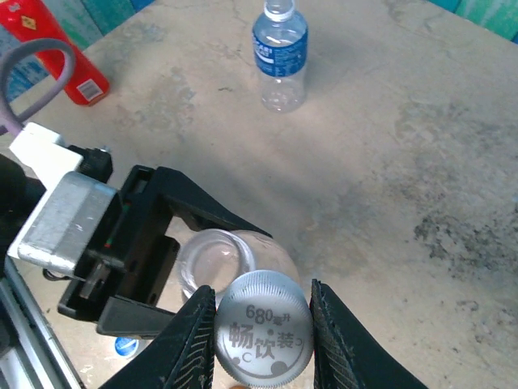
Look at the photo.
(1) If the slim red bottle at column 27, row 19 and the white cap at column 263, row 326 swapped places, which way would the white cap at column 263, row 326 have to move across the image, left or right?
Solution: left
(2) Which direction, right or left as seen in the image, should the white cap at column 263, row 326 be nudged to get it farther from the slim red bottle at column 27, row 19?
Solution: right
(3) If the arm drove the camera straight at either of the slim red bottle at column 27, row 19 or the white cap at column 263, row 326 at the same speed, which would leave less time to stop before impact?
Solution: the white cap
